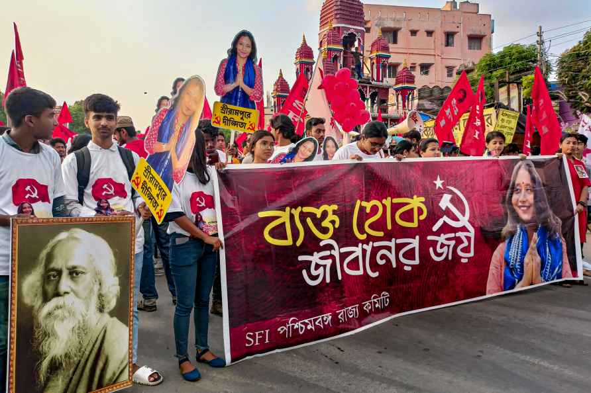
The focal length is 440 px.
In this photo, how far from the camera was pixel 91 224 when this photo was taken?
7.20ft

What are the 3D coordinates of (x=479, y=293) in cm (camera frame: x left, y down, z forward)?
(-169, 89, 399)

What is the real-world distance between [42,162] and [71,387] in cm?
114

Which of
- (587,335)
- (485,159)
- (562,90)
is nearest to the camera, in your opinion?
(587,335)

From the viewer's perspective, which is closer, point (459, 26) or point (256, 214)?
point (256, 214)

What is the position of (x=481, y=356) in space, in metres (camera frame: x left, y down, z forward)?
(-1.32, 1.14, 3.09)

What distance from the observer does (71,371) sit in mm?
2152

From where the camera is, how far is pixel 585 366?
2.95 meters

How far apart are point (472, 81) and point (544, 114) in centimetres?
2855

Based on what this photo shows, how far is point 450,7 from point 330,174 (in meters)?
52.2

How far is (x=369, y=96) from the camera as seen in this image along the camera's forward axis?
36094 millimetres

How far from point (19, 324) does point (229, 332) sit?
1.25 meters

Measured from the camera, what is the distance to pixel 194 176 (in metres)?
2.85

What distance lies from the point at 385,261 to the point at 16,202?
2555mm

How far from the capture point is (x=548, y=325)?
368 cm

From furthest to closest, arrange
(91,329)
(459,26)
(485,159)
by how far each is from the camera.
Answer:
(459,26), (485,159), (91,329)

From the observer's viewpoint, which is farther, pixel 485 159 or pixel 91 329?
pixel 485 159

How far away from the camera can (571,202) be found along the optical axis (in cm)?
466

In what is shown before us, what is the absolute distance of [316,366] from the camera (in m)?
2.96

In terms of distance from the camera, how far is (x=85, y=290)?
2.19 metres

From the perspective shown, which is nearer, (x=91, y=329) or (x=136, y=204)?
(x=91, y=329)

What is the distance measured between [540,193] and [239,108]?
3.31 m

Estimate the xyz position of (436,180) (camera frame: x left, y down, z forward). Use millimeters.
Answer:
(-1269, -140, 3904)
